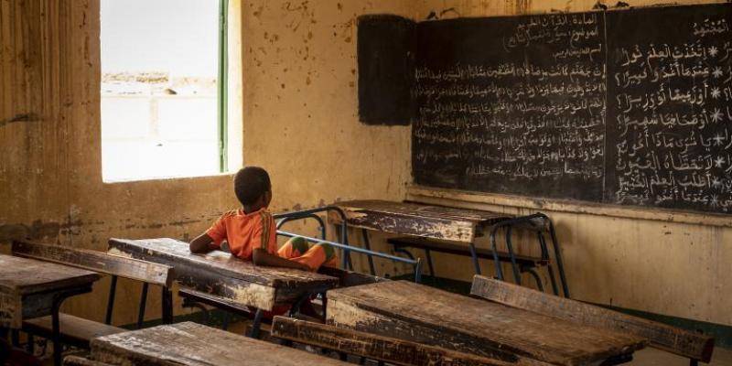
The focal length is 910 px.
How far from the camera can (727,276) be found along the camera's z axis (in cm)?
545

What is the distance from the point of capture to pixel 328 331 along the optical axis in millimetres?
2723

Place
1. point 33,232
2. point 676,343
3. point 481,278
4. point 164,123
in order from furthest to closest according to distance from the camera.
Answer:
point 164,123, point 33,232, point 481,278, point 676,343

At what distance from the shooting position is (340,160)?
21.4ft

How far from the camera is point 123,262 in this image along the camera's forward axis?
12.9ft

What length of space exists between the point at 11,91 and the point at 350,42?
102 inches

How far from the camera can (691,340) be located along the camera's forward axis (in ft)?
9.73

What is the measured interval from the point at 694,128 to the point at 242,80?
9.19ft

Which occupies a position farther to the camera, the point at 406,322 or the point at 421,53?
the point at 421,53

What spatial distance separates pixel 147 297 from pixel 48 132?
3.74ft

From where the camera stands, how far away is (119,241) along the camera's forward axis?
464cm

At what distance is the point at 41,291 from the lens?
3.46 metres

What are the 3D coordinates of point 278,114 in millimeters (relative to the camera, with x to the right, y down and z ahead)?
(-580, -452, 6016)

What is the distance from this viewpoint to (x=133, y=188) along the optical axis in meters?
5.20

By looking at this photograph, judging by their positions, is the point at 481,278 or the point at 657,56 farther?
the point at 657,56

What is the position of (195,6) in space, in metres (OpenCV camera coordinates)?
(-1.07, -1.11, 5.70)

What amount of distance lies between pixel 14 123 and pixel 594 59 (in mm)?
3558

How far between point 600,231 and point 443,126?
4.70 ft

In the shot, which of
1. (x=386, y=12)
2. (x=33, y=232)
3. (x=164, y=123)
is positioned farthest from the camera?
(x=386, y=12)

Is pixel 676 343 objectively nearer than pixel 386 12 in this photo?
Yes

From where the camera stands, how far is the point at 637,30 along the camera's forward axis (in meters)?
5.71

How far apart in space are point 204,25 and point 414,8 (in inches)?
71.9

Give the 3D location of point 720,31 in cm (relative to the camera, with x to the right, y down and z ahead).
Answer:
(210, -90, 538)
